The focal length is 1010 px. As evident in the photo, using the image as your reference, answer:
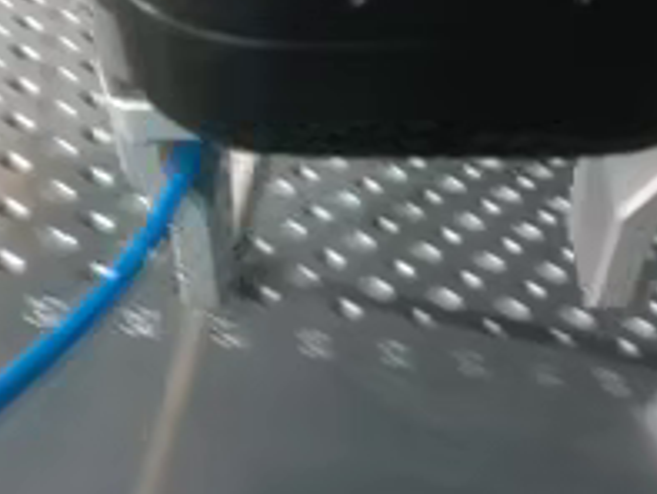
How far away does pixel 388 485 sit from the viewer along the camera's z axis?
7.99 inches

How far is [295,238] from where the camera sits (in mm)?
265

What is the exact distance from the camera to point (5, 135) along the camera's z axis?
0.854ft

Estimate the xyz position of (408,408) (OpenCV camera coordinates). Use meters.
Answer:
(0.018, 0.036, 0.224)

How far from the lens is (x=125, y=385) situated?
202mm

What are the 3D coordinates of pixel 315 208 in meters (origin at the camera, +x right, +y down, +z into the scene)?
(-0.004, -0.011, 0.280)

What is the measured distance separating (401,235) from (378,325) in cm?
4.4

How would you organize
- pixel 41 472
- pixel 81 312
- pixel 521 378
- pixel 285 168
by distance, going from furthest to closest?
pixel 285 168
pixel 521 378
pixel 81 312
pixel 41 472

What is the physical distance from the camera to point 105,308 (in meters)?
0.218

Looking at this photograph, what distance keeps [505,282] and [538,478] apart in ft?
0.241

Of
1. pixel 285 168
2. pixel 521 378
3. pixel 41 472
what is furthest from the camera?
pixel 285 168

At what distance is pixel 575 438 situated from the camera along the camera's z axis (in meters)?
0.234

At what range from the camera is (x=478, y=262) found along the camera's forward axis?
0.934 feet

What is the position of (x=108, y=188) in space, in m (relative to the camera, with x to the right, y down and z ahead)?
(-0.055, -0.015, 0.255)

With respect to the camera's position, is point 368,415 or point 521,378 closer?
point 368,415

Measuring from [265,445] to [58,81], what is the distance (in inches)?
5.58

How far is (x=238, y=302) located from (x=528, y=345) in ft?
0.252

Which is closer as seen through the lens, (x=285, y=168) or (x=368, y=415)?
(x=368, y=415)

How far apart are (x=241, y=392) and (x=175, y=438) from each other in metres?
0.021

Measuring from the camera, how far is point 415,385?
0.758 feet

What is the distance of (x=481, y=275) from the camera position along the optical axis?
27.8 cm

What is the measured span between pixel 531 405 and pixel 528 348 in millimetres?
22

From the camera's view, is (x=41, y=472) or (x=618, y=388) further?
(x=618, y=388)
